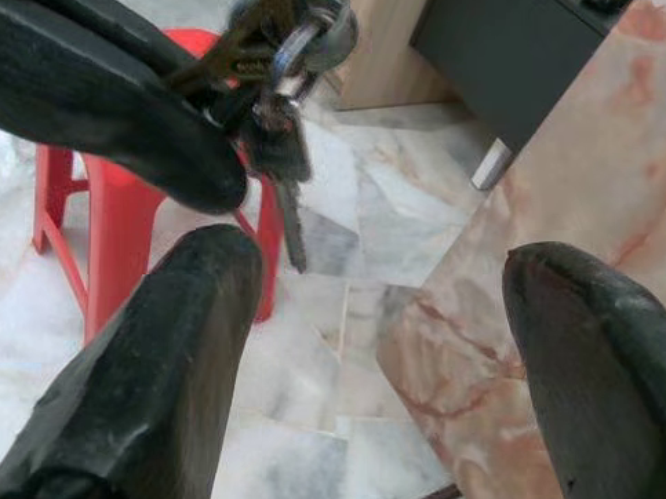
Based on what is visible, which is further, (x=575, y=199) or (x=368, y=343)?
(x=368, y=343)

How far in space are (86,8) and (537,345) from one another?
0.368 feet

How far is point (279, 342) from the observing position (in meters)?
1.020

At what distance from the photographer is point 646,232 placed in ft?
1.467

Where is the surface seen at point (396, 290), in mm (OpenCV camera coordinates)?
(138, 87, 1189)

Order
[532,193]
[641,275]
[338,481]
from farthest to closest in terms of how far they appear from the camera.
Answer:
1. [338,481]
2. [532,193]
3. [641,275]

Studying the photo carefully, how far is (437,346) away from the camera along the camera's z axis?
674mm

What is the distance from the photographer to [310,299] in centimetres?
110.4

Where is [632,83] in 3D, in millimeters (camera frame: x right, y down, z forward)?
(241, -134, 433)

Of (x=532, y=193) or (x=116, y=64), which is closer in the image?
(x=116, y=64)

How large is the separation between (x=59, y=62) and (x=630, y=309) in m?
0.107

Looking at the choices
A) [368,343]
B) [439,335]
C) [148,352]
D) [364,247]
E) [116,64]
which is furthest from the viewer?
[364,247]

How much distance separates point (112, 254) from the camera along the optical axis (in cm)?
70.4

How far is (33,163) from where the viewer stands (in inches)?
44.45

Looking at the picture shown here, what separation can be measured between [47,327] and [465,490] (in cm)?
69.2

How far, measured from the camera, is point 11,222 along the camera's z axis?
40.25 inches

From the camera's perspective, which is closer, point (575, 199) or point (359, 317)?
point (575, 199)

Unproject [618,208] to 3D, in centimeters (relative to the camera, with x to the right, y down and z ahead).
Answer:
(24.4, -3.5, 46.2)

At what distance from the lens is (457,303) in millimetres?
635

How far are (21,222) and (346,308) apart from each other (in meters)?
0.629

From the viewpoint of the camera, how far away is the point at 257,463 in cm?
86.6

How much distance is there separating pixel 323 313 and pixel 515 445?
0.539 meters

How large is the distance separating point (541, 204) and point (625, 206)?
0.263 ft
